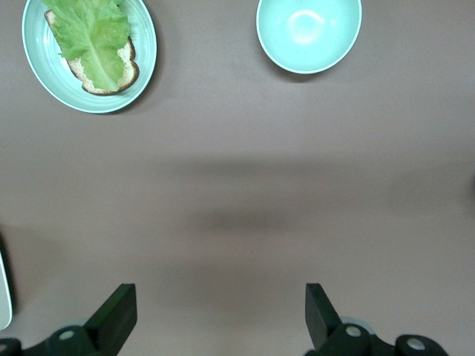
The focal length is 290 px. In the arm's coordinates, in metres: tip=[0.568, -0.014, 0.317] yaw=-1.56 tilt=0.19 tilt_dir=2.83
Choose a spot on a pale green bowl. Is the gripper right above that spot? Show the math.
Pale green bowl: at (306, 35)
Spot straight below the gripper: (245, 166)
Offset right in the picture: about 0.092 m
Offset up in the picture: about 0.196 m
Picture right, in the arm's axes = (cos(yaw), sin(yaw)) = (cos(-1.56), sin(-1.56)) = (0.011, -1.000)
Picture up, in the arm's axes = (-sin(yaw), cos(yaw)) = (1.000, 0.011)
Move = offset right * picture right + offset up * picture up = 0.092 * (0.011, -1.000) + 0.196 * (1.000, 0.011) = (0.197, -0.090) m
Target = tip + move = (0.568, -0.014) + (0.197, -0.090) = (0.765, -0.104) m
Distance to move = sqrt(0.197^2 + (-0.090)^2) = 0.217 m
Lined up (within 0.02 m)? 0.217 >= 0.02, so no
